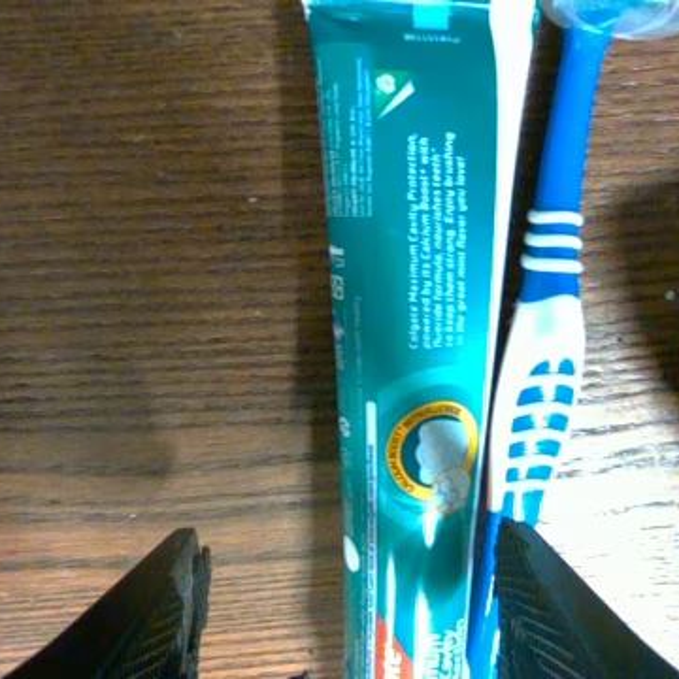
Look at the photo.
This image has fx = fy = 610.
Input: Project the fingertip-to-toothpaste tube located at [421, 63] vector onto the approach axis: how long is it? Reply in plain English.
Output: The toothpaste tube located at [421, 63] is 1.7 centimeters ahead.
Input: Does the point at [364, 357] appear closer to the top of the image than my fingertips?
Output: Yes.
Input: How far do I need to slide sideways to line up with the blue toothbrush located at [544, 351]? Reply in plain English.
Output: It comes to 3.4 centimeters right.
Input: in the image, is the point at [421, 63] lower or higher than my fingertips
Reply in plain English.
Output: The point at [421, 63] is higher in the image.
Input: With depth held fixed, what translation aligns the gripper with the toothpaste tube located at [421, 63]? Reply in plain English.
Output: I'd say 1.3 centimeters right and 7.1 centimeters up.
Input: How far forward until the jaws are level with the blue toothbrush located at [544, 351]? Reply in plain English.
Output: The blue toothbrush located at [544, 351]: 1.4 centimeters.
